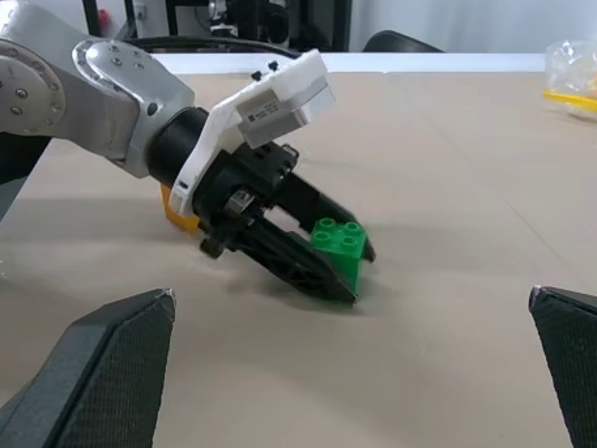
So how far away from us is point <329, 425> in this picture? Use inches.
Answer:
8.6 in
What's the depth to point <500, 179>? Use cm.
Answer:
43.9 cm
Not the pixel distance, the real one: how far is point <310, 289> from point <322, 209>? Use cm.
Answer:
5.5 cm
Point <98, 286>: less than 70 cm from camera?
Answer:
yes
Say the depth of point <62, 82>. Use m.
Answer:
0.262 m
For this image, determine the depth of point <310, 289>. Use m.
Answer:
0.289 m
